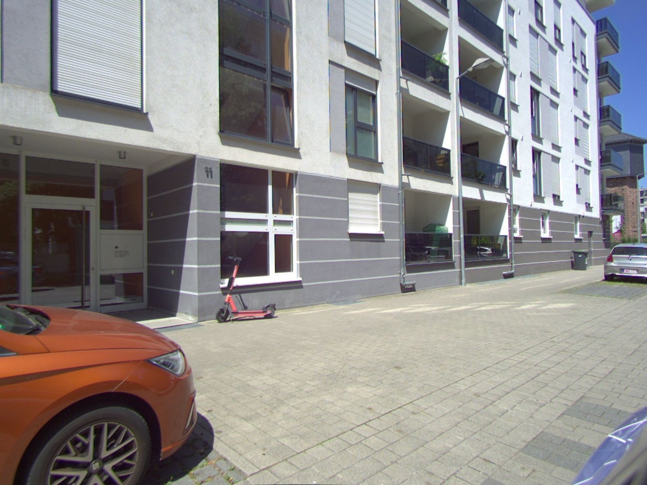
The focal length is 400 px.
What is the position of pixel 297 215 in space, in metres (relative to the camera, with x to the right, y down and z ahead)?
(-0.61, -0.59, 9.22)

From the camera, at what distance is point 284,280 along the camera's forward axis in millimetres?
8769

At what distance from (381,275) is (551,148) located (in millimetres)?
14967

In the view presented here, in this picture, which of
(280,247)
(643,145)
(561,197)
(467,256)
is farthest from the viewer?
(643,145)

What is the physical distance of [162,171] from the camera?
8583mm

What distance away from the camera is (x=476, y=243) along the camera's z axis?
15434 millimetres

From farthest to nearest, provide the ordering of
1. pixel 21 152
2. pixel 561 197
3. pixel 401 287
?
pixel 561 197 → pixel 401 287 → pixel 21 152

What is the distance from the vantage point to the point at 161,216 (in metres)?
8.57

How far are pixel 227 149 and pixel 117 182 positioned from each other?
5.24 m

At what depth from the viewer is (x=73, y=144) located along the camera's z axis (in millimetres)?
7205

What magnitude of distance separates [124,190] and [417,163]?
9.92m

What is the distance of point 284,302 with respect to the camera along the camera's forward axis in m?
8.79

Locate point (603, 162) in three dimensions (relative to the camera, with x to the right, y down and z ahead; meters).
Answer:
(18.73, -5.17, 28.07)

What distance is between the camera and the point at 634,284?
14.2m

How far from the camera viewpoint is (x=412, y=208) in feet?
49.2

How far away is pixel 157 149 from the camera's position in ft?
23.1

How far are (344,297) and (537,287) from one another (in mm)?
6997

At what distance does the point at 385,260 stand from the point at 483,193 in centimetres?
640

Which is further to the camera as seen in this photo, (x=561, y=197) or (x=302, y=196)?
(x=561, y=197)

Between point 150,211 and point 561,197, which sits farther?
point 561,197

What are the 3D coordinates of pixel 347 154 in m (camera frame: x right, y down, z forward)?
(0.60, -2.17, 10.35)

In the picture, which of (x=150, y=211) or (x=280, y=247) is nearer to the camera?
(x=150, y=211)

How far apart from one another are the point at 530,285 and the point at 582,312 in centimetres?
530
